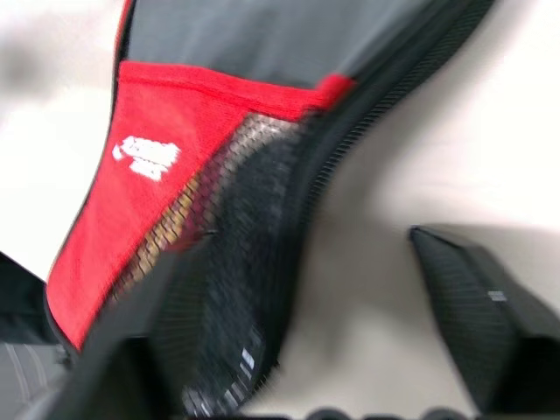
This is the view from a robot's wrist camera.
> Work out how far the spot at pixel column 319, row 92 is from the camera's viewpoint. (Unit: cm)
10.4 centimetres
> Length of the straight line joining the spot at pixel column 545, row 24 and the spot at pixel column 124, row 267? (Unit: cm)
16.5 centimetres
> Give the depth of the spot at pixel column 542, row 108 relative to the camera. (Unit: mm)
99 millimetres
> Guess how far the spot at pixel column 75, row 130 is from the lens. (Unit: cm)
21.5 centimetres
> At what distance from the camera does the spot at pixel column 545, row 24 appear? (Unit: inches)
3.9 inches
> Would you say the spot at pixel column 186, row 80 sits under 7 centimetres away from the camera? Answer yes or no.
No
